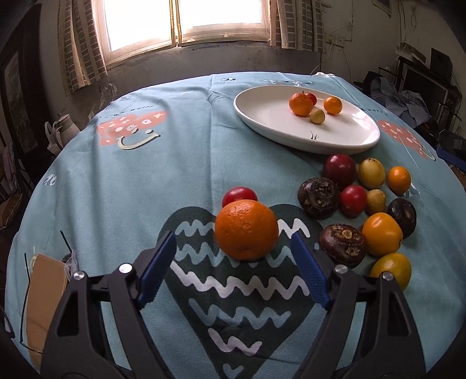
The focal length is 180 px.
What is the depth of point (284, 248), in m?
0.135
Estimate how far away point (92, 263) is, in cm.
11.6
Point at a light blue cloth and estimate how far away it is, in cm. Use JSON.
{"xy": [110, 198], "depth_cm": 16.8}
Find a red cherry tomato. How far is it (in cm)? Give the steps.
Position in the image: (236, 194)
Edges: (223, 198), (254, 192)
Size in the image = √((254 - 223)² + (198 - 192)²) = 32 px
Actual size ≈ 2.7 cm
Distance from the camera = focal length × actual size / size in the image = 180 × 2.7 / 32 = 15.2 cm
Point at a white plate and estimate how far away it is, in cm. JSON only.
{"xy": [351, 132], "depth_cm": 25.6}
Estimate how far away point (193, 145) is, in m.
0.237
